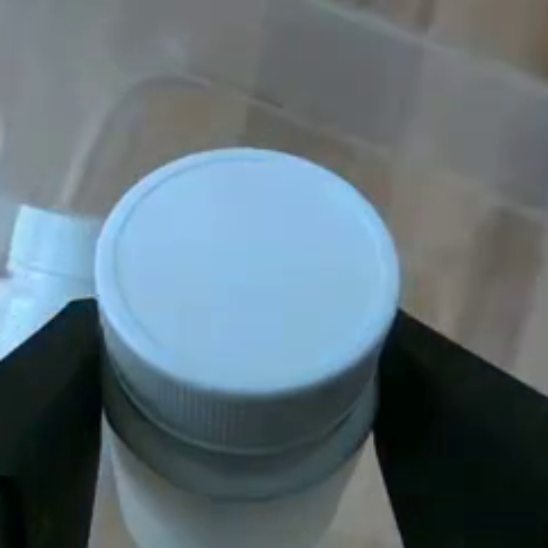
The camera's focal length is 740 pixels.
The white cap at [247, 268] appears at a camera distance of 8.4 cm.
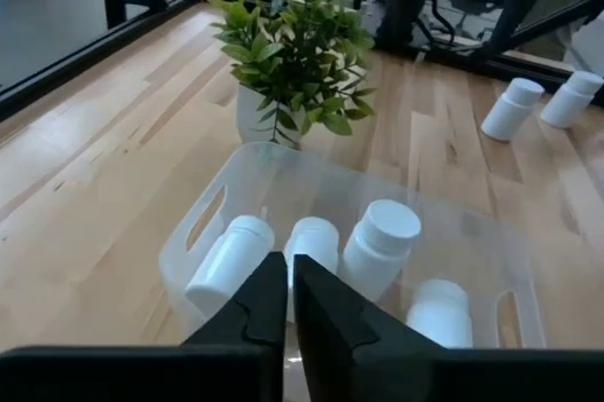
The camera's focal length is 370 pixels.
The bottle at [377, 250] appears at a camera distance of 24.8 cm.
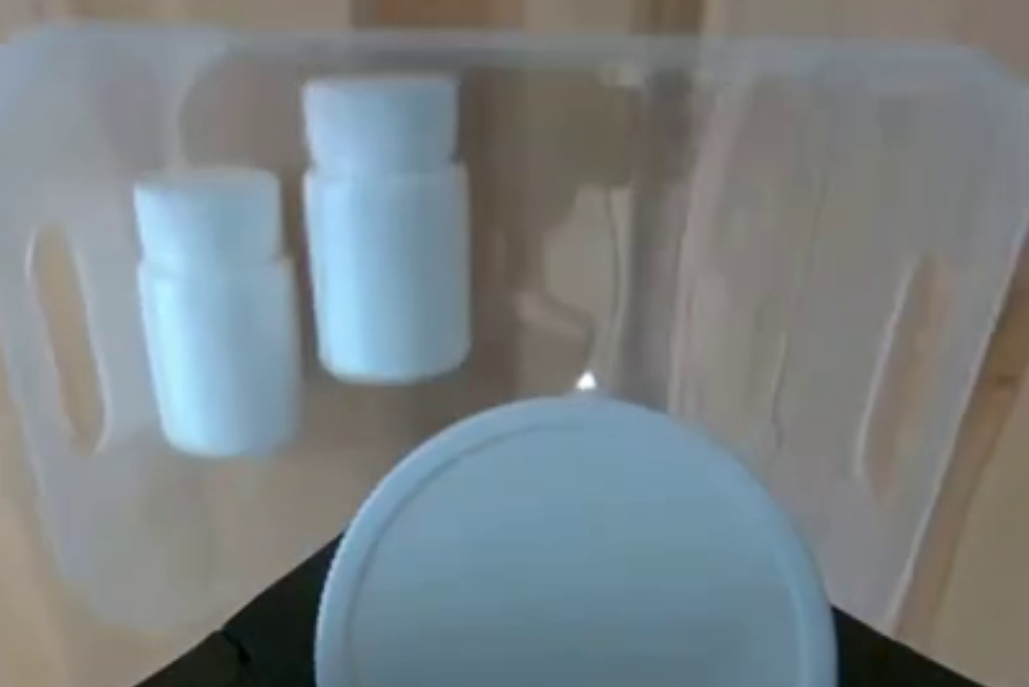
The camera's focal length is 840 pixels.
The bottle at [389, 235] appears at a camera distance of 19.1 cm.
